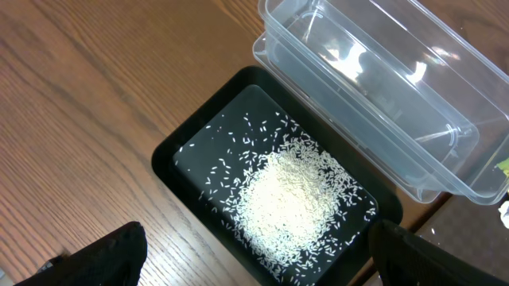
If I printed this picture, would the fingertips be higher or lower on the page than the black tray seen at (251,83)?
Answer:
lower
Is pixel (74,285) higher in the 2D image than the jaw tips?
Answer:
no
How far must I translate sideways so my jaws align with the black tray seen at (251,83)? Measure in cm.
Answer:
0.7 centimetres to the left
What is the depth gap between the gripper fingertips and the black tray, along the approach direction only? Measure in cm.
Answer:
29.0 centimetres
